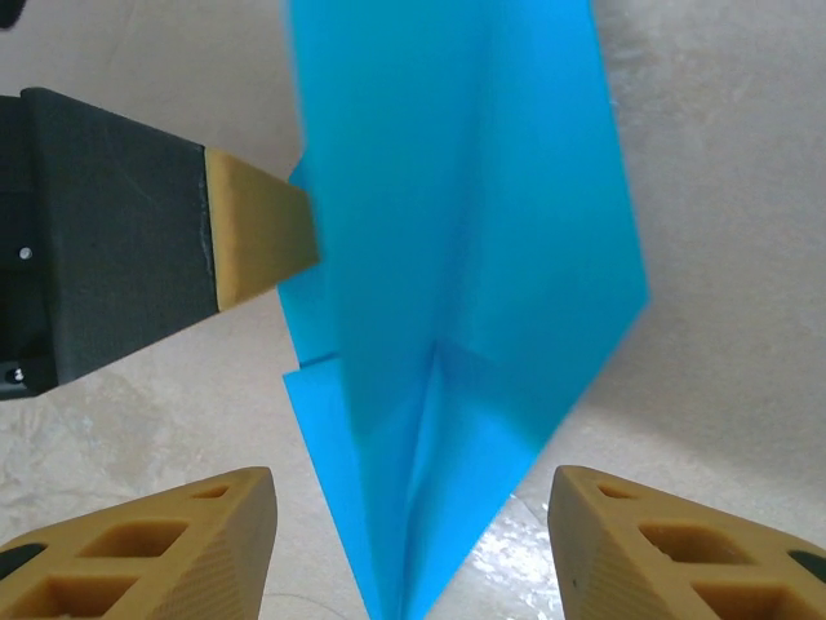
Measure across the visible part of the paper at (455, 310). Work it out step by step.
Physical size: about 10.3 cm
Opposite edges: (285, 310), (639, 310)
Apparent size = 639 - 285 = 354 px
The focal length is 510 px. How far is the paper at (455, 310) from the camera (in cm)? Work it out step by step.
Depth = focal length * physical size / apparent size = 510 * 10.3 / 354 = 14.8 cm
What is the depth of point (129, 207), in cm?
10.3
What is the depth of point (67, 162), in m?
0.098
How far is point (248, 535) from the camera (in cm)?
8.1
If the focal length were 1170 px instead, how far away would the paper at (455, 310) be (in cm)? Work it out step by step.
Depth = focal length * physical size / apparent size = 1170 * 10.3 / 354 = 34.0 cm
